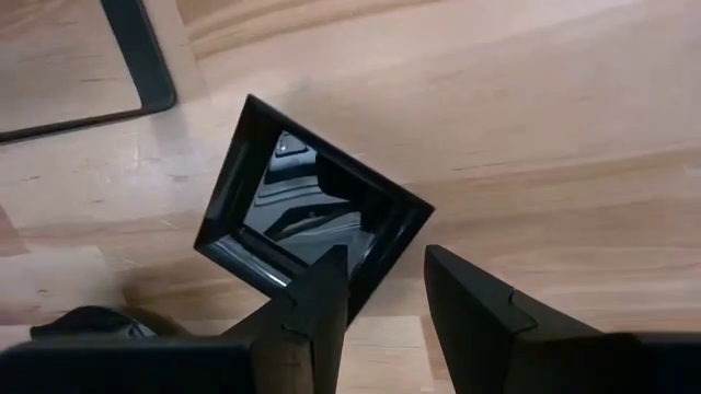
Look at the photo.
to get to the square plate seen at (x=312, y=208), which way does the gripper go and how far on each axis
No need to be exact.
Left by 3 cm, up by 1 cm, forward by 2 cm

